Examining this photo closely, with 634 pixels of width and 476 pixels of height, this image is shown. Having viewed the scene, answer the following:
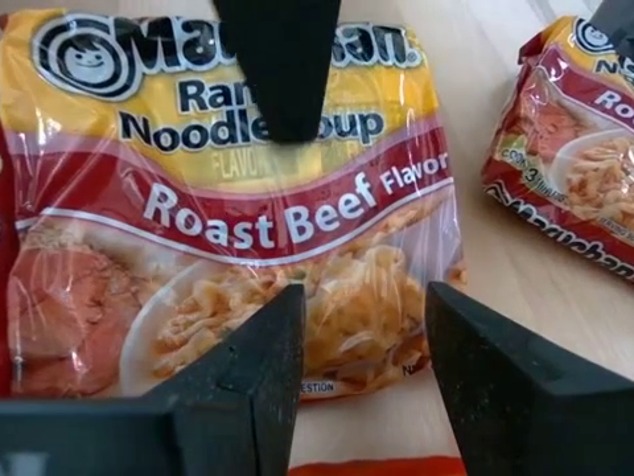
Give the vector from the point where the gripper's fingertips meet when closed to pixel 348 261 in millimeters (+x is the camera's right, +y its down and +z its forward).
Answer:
(-3, -12, 2)

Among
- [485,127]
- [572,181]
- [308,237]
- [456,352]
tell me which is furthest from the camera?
[485,127]

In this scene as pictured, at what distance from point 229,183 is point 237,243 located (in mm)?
15

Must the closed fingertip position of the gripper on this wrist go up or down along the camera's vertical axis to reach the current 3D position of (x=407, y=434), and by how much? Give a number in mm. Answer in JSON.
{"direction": "down", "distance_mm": 39}

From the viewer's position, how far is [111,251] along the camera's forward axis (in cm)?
10.0

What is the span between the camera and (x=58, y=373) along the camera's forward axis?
0.312 ft

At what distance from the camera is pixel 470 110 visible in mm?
198

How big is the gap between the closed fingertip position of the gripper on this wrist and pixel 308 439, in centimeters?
4.1

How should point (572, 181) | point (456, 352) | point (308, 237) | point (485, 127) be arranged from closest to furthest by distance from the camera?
point (456, 352) < point (308, 237) < point (572, 181) < point (485, 127)

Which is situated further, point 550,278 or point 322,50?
point 550,278

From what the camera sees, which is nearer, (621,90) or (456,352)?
(456,352)

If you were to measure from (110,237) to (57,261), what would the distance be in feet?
0.041

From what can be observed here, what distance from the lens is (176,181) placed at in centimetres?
10.4

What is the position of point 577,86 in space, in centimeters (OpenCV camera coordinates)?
(10.2, -5.9, 16.4)

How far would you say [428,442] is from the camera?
0.406 feet

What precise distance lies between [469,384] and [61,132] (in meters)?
0.104

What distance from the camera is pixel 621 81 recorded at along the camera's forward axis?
0.560ft

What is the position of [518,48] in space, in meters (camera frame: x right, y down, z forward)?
(0.110, -0.103, 0.230)

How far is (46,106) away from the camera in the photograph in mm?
100

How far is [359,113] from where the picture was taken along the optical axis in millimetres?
116

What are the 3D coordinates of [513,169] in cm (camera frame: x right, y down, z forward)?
(6.9, -2.4, 15.0)

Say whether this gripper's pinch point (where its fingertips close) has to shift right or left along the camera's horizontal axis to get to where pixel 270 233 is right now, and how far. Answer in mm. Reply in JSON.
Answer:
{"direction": "left", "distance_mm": 23}

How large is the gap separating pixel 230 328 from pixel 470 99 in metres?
0.161

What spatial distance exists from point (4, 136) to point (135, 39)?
0.038 meters

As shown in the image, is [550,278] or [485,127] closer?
[550,278]

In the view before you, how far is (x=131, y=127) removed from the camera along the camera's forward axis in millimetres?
103

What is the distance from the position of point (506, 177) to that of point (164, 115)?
0.379 ft
